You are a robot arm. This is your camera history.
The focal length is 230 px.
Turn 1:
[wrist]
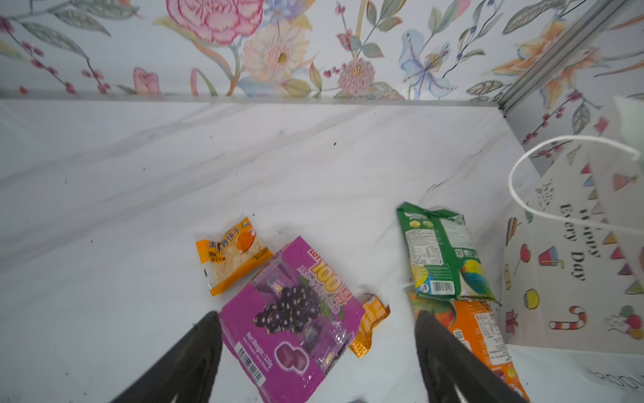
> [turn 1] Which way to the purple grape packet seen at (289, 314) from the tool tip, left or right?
Left.
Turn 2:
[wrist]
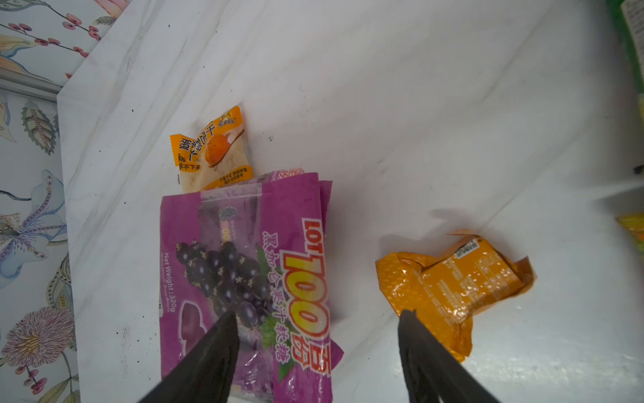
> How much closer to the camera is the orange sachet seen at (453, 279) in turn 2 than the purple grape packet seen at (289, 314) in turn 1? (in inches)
5.5 inches.
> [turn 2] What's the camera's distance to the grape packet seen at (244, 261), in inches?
About 5.8 inches.
